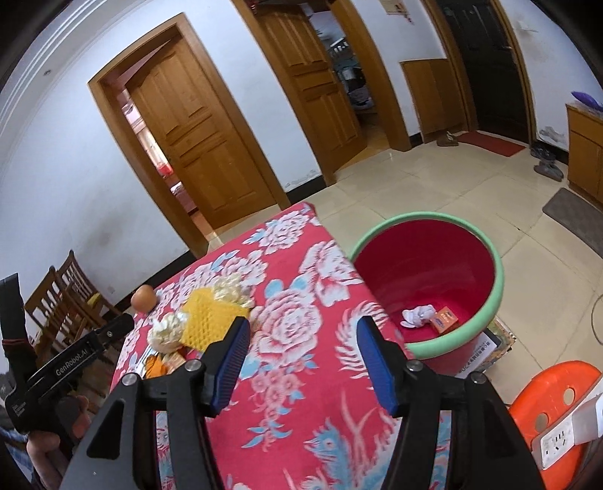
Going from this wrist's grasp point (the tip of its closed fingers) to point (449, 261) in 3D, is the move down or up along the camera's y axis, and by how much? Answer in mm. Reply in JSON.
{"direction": "up", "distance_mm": 37}

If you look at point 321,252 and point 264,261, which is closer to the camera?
point 321,252

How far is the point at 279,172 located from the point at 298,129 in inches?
15.38

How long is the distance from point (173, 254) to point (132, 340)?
65.75 inches

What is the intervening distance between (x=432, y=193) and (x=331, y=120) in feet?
4.32

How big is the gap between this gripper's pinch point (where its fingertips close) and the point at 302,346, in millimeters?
133

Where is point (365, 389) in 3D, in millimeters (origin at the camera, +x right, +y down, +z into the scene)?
(57, 117, 183)

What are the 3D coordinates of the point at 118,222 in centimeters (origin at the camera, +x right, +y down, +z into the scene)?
(-162.8, -35.3, 154.4)

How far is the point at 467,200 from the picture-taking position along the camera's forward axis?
3.542ft

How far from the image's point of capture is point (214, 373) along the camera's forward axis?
0.07m

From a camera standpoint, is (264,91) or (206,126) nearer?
(264,91)

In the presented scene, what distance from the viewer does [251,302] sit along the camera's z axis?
0.33m

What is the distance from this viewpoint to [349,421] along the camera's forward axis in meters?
0.17

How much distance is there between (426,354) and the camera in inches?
7.73

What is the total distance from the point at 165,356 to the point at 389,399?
1.125 ft

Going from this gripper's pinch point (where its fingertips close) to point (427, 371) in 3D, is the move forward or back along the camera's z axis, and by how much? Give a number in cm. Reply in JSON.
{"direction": "back", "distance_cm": 5.9}

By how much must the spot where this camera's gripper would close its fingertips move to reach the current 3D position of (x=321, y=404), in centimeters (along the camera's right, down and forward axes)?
(1.7, 9.7, 5.9)

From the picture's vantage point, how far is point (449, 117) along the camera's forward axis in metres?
1.74

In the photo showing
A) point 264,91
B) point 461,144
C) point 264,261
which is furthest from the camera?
point 461,144

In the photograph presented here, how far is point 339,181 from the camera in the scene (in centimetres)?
192.6

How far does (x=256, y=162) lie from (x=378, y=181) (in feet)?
3.21

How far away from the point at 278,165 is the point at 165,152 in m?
1.16

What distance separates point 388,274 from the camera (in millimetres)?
416

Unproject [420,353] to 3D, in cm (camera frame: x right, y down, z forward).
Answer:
(11.9, 9.2, 19.9)

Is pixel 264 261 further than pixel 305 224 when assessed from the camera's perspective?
No

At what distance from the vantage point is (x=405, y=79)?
1498 mm

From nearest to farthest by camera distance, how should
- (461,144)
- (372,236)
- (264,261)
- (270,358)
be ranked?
(270,358) < (372,236) < (264,261) < (461,144)
